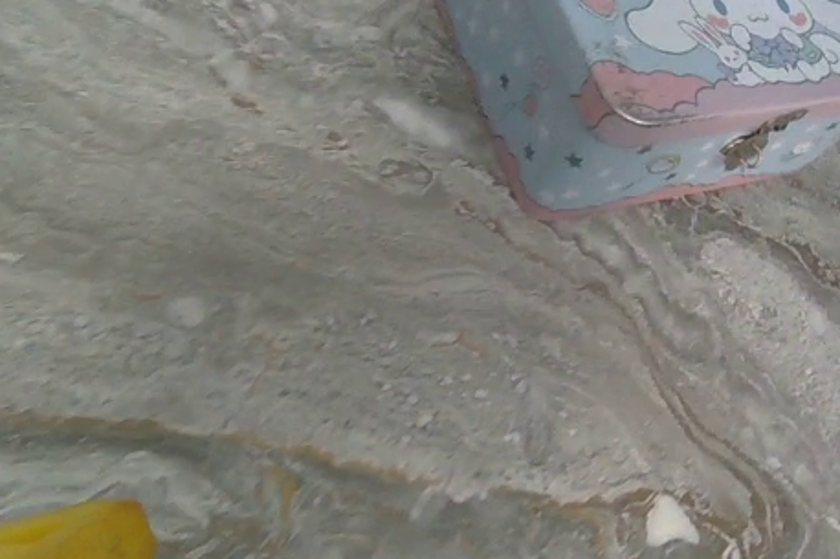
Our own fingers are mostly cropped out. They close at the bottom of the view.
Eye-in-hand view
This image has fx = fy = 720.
How far must I translate sideways so my jaws align with the white fleck (inches)? Return JSON. Count right as positive. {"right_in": 2.3}
Give me the side offset to the padlock, measured from the fingertips. I need it in inches. Return JSON. Use signs: + is right. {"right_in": 3.8}
How far forward until the jaws are level with the white fleck (inches)? Return JSON. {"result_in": 4.9}
How far must I push the gripper forward so the fingertips line up with the padlock (inches)? Return JSON. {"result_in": 8.4}
